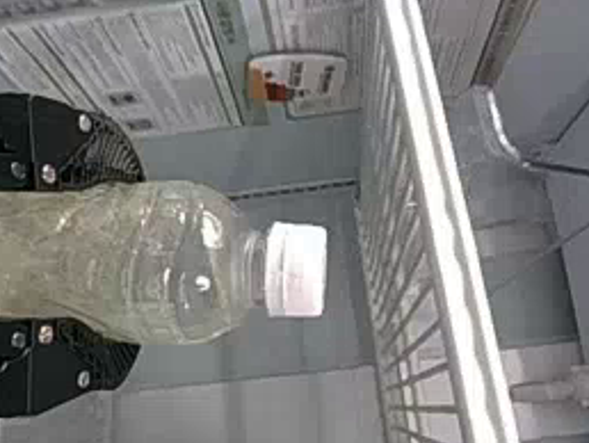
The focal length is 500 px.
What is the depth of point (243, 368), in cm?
51.2
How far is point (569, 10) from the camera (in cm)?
31.9
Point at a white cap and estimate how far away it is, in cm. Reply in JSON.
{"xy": [295, 256], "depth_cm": 15.5}
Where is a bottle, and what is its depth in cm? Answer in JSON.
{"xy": [142, 259], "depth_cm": 14.3}
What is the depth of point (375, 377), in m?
0.482
